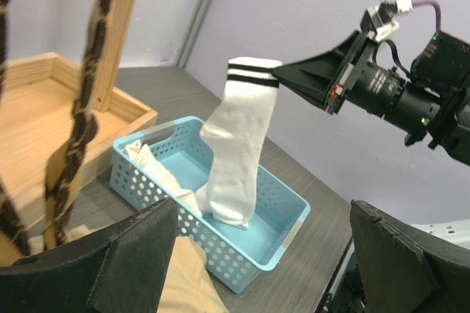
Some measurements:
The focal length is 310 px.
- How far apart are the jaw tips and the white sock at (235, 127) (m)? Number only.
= 0.276
